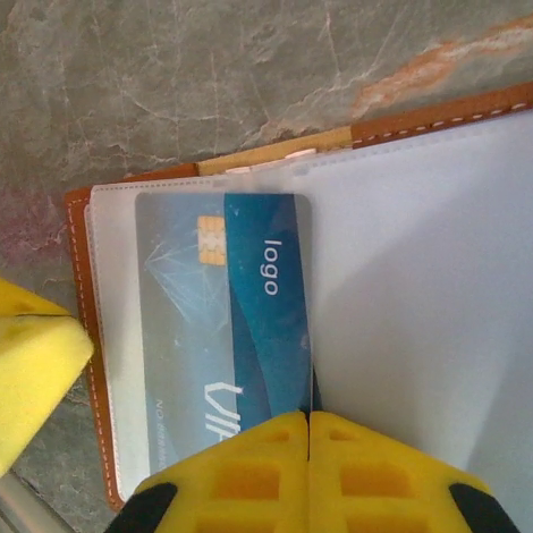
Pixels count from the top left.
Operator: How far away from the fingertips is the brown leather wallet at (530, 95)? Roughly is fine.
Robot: 7 centimetres away.
